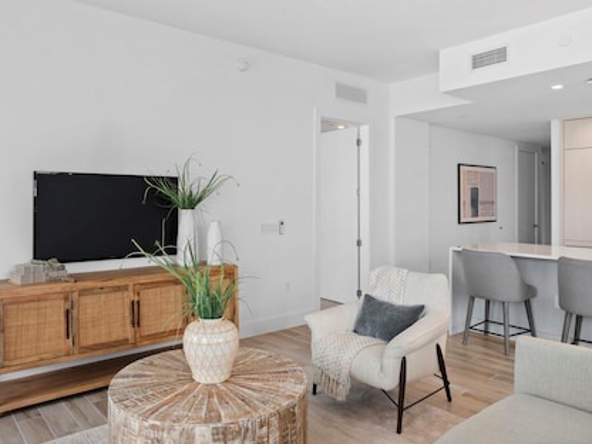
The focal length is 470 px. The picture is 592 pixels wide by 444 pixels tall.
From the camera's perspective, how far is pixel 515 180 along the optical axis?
306 inches

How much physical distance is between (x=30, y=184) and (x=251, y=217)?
193 cm

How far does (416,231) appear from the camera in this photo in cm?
596

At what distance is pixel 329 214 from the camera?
235 inches

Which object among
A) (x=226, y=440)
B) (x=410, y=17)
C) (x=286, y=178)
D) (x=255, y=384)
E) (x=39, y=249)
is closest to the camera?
(x=226, y=440)

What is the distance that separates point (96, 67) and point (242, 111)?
1387 millimetres

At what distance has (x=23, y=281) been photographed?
2859 mm

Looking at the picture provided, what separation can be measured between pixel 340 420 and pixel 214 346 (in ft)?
3.95

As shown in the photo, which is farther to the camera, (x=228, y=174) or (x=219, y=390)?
(x=228, y=174)

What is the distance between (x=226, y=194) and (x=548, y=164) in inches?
268

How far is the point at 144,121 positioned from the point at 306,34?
160cm

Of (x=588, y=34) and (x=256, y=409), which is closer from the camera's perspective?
(x=256, y=409)

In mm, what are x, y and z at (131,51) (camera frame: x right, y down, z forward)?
(-1316, -1359, 3616)

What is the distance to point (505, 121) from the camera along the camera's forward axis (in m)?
5.98

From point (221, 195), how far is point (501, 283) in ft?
8.32

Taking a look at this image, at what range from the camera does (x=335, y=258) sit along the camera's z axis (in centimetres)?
592

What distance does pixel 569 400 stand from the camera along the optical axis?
2043 mm

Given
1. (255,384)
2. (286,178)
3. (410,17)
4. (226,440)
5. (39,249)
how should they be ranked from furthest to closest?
(286,178), (410,17), (39,249), (255,384), (226,440)

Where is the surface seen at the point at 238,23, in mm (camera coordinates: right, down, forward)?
(-480, -1636, 3789)

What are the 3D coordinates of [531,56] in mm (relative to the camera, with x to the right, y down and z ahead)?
(1877, -1334, 3882)

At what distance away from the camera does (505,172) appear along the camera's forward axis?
7577mm

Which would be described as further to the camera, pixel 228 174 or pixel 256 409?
pixel 228 174

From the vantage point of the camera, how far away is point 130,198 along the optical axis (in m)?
3.46
